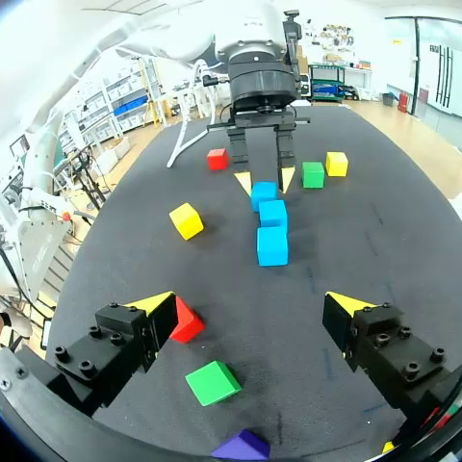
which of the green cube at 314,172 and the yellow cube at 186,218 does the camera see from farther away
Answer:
green cube
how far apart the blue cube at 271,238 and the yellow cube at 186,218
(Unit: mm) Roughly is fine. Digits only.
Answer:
109
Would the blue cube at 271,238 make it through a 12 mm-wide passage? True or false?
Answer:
false
